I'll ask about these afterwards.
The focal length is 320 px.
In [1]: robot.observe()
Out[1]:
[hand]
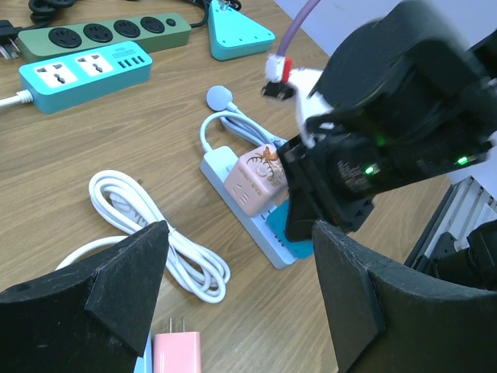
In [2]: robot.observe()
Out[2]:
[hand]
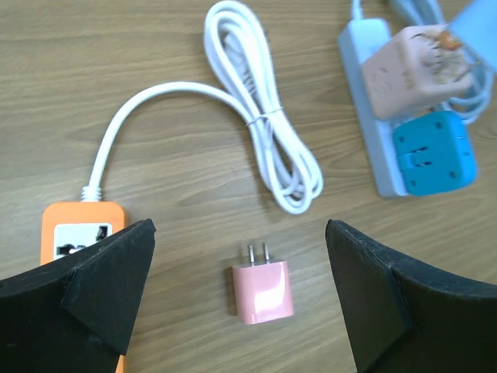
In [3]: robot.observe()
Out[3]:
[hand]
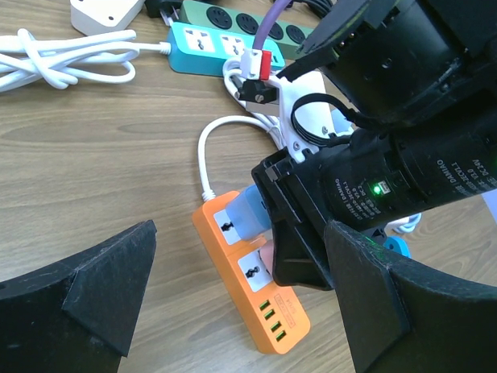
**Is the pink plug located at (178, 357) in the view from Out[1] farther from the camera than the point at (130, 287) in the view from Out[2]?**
Yes.

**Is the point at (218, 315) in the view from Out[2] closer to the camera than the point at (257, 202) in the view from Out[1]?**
Yes.

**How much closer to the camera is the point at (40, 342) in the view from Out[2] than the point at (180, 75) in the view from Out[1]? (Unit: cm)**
43.0 cm.

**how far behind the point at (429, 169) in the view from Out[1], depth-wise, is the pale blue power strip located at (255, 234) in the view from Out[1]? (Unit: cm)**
17.1 cm.

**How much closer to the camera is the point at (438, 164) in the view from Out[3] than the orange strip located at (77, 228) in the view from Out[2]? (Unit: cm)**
5.1 cm.

